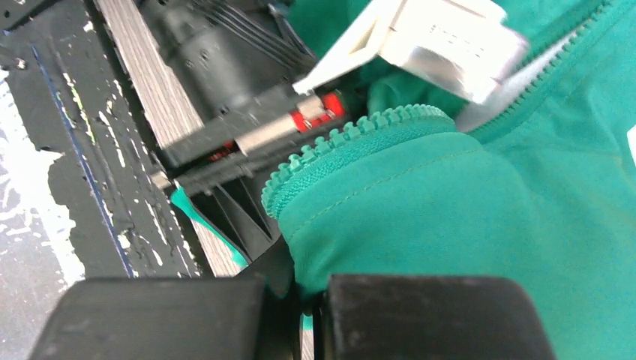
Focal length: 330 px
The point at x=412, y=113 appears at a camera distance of 10.6 centimeters.
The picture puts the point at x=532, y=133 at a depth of 16.1 centimeters.
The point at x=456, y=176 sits 9.9 centimeters from the camera.
